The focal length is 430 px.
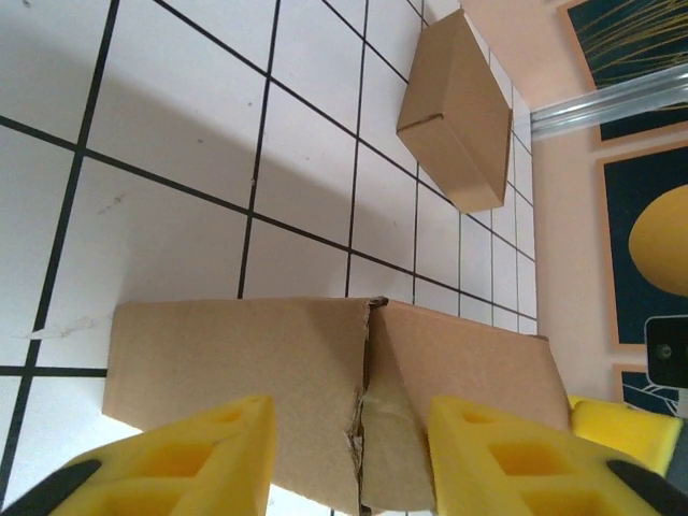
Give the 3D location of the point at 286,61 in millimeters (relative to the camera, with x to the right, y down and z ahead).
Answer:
(-40, -144, 308)

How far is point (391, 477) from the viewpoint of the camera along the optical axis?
0.102 meters

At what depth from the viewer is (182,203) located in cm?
23.4

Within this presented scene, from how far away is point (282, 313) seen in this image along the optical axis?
13.7cm

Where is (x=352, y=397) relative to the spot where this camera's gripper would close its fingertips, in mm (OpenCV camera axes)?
(1, 2, 18)

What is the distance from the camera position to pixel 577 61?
670mm

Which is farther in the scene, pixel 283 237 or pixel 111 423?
pixel 283 237

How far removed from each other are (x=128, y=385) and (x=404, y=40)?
0.421 meters

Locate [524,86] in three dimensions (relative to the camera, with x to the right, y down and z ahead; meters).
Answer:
(0.317, -0.303, 0.735)

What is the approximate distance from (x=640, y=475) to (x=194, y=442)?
6.8cm

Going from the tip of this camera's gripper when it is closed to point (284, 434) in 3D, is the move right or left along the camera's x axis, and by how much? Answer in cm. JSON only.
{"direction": "left", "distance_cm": 1.8}

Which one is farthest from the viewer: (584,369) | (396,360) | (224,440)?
(584,369)

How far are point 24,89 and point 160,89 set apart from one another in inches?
2.55

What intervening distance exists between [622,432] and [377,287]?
21.3 centimetres

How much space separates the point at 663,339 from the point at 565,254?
52.3cm

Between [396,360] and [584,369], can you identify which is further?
[584,369]

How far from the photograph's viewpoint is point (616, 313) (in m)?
0.669

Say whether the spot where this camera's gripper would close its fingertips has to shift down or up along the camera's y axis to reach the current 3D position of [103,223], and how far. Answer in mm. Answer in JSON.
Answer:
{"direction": "up", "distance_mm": 52}

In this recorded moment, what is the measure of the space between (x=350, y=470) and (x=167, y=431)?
0.054 metres

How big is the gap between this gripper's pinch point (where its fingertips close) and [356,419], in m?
0.017

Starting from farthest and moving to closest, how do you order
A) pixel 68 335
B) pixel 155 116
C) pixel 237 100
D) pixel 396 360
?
pixel 237 100
pixel 155 116
pixel 68 335
pixel 396 360

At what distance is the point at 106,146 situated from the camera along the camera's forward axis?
0.206m

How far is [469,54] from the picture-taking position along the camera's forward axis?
1.475 ft

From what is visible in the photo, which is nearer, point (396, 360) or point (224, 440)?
point (224, 440)

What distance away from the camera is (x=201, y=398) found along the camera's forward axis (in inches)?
6.06

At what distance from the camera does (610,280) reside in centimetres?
68.6

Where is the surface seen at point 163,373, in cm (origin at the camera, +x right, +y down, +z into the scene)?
(-7.2, 4.6, 17.1)
